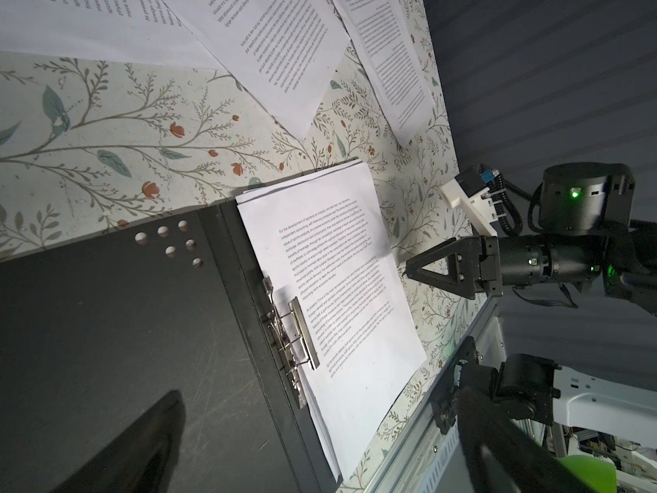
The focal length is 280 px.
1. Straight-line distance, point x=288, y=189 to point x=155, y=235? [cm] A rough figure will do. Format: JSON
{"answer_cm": 13}
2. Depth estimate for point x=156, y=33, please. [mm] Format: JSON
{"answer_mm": 220}
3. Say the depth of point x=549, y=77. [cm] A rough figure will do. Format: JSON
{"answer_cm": 57}
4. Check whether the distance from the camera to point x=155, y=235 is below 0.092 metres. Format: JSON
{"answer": false}
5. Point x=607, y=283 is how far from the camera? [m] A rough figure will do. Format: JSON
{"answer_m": 0.30}
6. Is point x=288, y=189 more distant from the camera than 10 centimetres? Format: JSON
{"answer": true}
